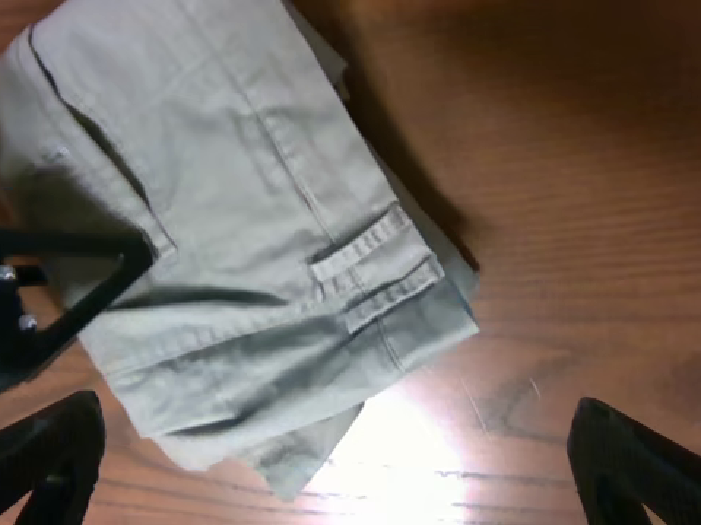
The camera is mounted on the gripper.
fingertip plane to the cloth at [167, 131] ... 0.15 meters
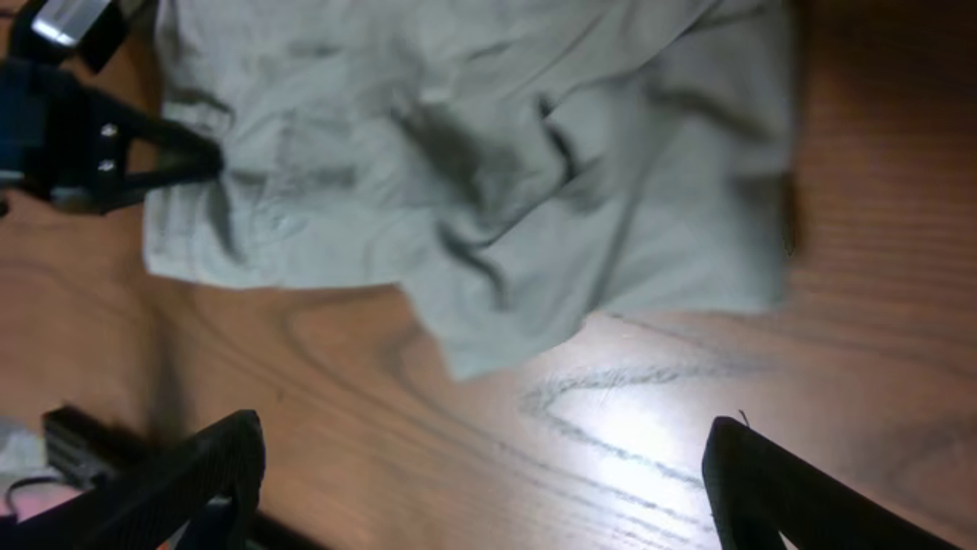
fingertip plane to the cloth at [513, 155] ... 0.17 meters
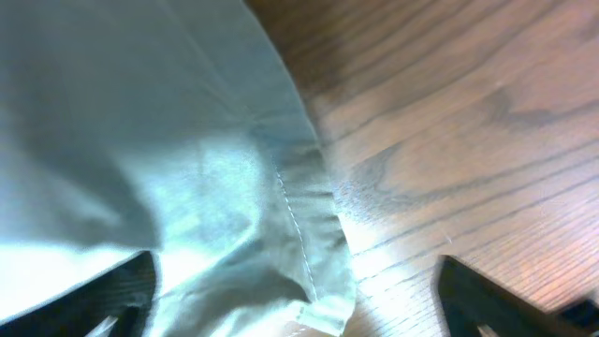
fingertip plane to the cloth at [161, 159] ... 0.04 meters
